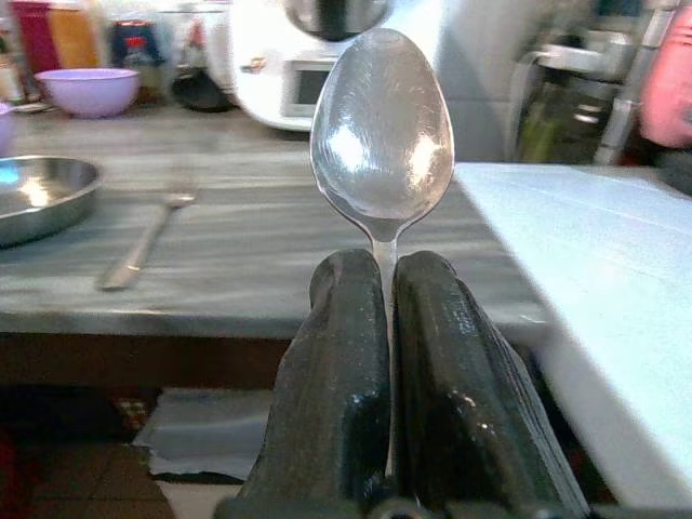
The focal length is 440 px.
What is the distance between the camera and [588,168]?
0.536 m

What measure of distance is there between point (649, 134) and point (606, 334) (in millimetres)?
366

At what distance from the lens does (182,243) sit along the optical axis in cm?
33.4

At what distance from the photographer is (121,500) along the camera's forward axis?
0.874 metres

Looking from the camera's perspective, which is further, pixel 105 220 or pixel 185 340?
pixel 105 220

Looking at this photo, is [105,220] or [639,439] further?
[105,220]

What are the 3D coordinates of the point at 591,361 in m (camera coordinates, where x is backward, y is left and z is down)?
(-0.229, -0.130, 0.057)

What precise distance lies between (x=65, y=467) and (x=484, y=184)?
1020mm

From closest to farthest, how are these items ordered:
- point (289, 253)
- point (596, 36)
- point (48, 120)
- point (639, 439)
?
point (639, 439), point (289, 253), point (596, 36), point (48, 120)

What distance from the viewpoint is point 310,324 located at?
0.233 ft

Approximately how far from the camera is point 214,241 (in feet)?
1.110

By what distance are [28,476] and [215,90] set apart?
2.612 feet

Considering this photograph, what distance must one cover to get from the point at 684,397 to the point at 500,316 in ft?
0.305

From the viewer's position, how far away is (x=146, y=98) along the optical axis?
0.803 metres

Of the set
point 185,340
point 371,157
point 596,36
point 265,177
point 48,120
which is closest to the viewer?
point 371,157

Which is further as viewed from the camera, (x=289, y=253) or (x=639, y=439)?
(x=289, y=253)

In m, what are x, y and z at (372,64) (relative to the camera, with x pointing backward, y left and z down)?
(-0.124, -0.008, -0.053)

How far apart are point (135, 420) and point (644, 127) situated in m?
1.054

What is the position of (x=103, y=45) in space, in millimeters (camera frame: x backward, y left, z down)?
(-782, 429, -369)

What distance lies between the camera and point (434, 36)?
1.983 ft

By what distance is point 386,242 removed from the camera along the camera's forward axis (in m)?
0.118

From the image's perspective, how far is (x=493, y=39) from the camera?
83.6 centimetres

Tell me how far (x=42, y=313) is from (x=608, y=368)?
1.047 ft
